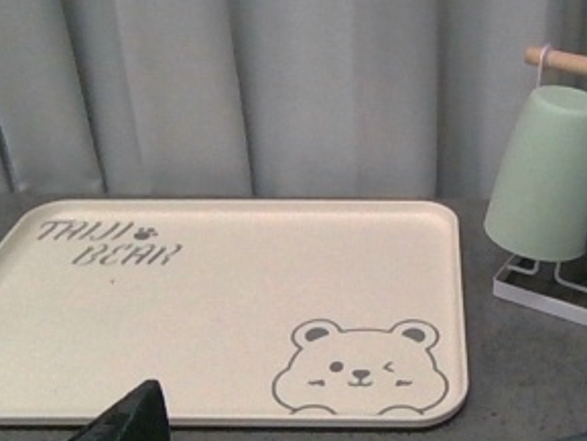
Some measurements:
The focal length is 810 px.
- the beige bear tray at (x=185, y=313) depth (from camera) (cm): 63.5
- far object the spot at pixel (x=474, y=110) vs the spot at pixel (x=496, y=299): spot at pixel (x=474, y=110)
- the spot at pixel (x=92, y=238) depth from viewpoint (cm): 74.5
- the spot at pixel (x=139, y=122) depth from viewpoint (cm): 76.3
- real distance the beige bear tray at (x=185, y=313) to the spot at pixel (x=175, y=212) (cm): 16.4
